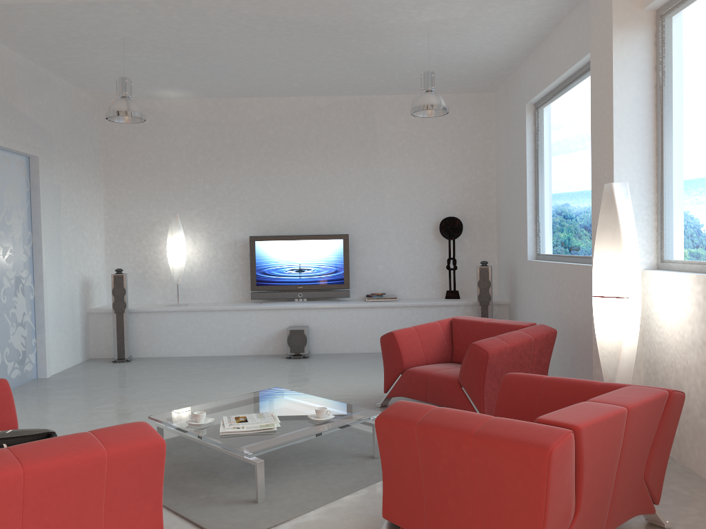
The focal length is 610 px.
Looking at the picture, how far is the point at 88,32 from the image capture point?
584cm

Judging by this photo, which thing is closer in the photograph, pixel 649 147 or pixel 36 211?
pixel 649 147

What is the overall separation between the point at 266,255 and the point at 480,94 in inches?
147

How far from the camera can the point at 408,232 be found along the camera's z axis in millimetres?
8586

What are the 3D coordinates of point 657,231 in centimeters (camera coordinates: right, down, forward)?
(214, -23, 429)

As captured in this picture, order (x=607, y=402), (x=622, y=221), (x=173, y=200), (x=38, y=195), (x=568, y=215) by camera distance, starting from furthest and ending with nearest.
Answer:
(x=173, y=200), (x=38, y=195), (x=568, y=215), (x=622, y=221), (x=607, y=402)

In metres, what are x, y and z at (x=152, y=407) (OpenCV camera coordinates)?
(-1.79, 1.28, 5.48)

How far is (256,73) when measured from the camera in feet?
24.0

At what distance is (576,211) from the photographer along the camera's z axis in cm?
589

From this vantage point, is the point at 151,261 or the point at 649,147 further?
the point at 151,261

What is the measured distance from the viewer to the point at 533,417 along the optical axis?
3191 millimetres

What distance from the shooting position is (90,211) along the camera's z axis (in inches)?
320

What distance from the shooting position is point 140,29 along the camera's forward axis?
580 cm

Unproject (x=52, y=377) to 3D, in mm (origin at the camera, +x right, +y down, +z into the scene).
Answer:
(-3384, 1270, 6891)

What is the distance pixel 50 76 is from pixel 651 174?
6.47 metres

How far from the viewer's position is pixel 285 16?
5543 mm

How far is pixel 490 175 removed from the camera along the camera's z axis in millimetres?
8564

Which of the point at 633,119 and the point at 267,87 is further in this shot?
the point at 267,87

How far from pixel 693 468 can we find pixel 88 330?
6.99 metres

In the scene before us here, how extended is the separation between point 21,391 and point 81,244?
2.25 m

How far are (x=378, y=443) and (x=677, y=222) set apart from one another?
8.67ft

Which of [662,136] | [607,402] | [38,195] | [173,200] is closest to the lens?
[607,402]

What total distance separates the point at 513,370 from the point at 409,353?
2.93 ft
